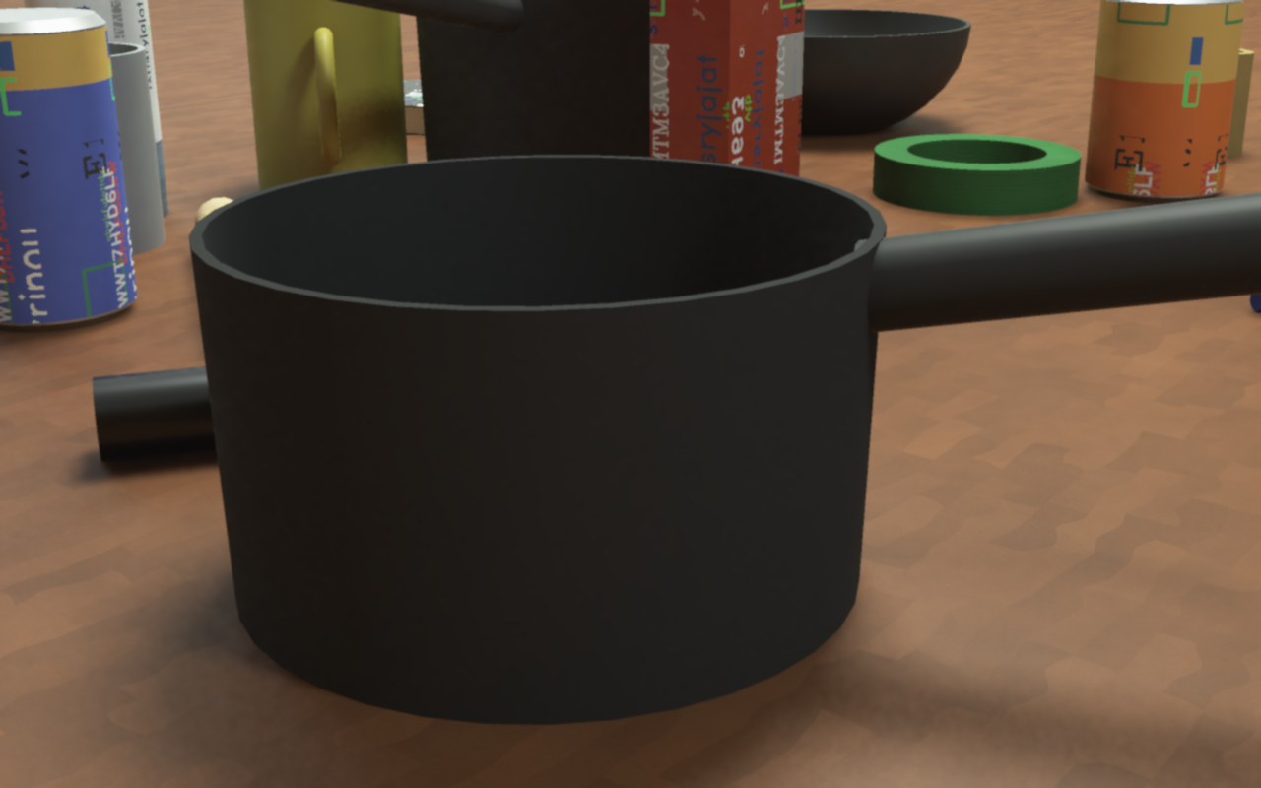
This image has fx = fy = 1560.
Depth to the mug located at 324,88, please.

813 mm

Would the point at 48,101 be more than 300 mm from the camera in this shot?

yes

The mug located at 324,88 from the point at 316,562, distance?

516 mm

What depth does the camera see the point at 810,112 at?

1022 mm

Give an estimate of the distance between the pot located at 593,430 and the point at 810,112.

739 mm

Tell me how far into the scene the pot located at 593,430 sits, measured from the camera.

319 mm

